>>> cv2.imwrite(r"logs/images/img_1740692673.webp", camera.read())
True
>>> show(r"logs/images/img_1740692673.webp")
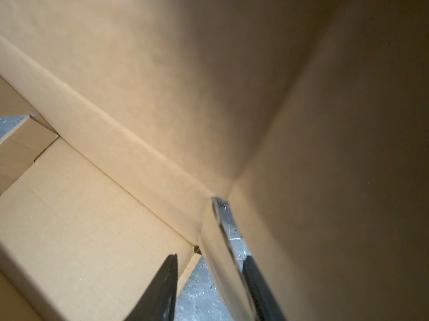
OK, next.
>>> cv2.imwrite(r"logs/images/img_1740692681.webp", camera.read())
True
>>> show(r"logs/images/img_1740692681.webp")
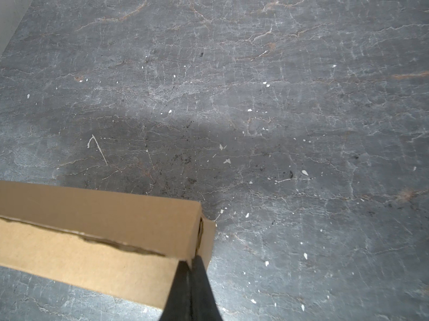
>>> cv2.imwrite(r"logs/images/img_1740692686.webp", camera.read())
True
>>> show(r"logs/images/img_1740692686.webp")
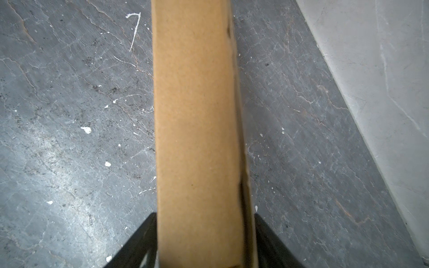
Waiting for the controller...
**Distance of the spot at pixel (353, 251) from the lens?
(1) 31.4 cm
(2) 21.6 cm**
1

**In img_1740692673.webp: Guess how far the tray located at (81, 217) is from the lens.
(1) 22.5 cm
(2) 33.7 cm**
1

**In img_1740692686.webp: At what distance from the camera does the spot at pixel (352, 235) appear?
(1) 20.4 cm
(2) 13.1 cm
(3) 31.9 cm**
3

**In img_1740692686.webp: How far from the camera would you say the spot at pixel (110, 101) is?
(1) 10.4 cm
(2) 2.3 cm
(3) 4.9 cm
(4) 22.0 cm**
4

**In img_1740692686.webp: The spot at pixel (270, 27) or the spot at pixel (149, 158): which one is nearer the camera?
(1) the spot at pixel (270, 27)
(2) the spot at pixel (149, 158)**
2

